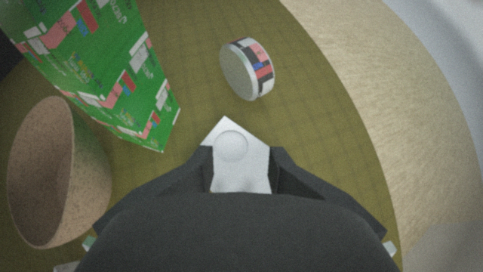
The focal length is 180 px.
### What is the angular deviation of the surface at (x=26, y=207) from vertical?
~9°.

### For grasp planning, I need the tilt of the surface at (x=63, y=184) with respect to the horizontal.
~0°.

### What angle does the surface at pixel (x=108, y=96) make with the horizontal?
~90°.

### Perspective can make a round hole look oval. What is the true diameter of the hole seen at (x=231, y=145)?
~4.4 cm.

